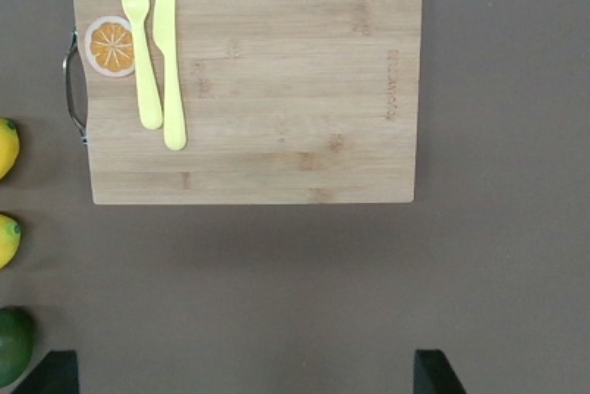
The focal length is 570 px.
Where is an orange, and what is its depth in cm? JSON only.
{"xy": [107, 44], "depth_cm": 54.1}
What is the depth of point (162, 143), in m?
0.57
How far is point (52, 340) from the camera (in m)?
0.63
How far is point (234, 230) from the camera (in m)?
0.60
